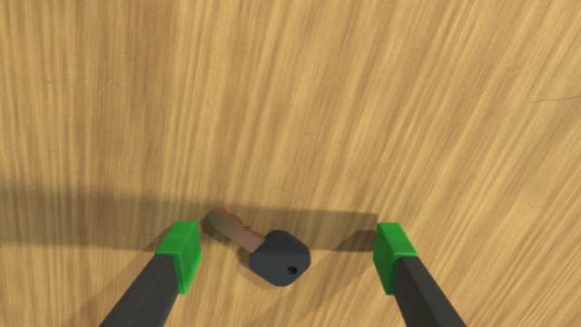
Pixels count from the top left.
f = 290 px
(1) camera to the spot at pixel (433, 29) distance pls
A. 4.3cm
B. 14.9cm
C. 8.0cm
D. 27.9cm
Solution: C
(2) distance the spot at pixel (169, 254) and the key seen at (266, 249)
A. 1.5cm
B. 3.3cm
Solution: B
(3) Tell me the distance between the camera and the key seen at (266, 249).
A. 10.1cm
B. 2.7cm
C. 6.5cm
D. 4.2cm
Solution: A
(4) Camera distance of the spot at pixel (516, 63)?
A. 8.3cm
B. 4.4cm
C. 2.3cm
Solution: A
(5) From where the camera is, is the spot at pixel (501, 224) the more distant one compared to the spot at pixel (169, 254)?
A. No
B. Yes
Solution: B
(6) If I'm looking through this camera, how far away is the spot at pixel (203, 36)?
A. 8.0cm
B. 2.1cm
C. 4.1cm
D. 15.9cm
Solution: A
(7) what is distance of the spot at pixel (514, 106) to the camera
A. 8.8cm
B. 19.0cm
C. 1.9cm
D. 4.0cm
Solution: A
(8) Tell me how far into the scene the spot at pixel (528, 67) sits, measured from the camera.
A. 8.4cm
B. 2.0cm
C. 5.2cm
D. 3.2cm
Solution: A
